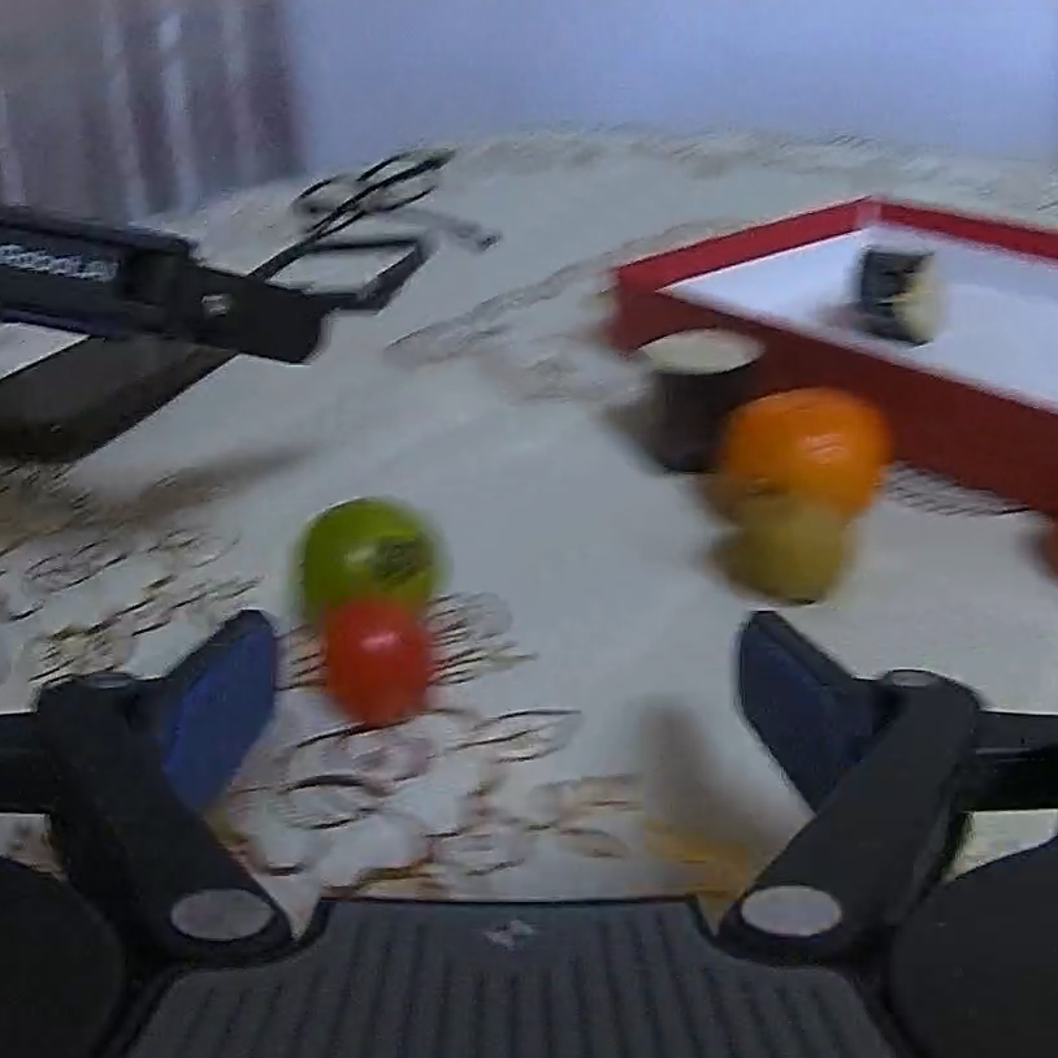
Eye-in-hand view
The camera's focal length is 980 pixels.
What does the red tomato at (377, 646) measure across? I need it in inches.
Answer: Around 0.9 inches, I'd say.
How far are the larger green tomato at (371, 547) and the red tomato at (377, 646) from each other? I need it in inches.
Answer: Just about 1.1 inches.
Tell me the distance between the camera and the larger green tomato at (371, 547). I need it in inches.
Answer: Its depth is about 8.3 inches.
